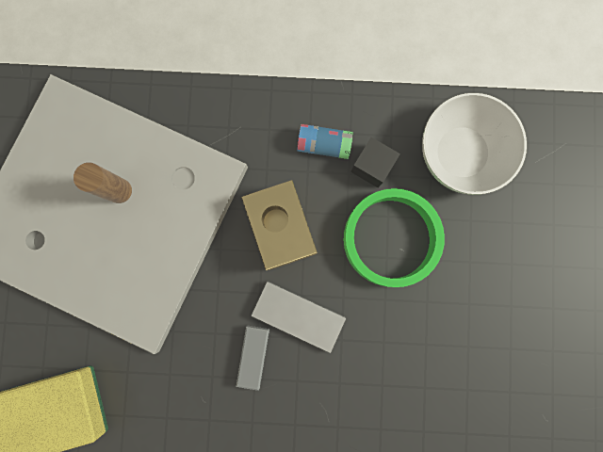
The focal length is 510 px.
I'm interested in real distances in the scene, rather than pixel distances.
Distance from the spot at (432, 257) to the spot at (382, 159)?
10.2 cm

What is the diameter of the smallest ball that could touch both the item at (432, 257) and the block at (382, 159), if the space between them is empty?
0.6 cm

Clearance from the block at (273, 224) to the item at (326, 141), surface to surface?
3.5 cm

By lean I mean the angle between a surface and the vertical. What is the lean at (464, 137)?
90°

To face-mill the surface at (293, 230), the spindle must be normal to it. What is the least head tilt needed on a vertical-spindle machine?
0°

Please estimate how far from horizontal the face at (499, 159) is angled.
47°

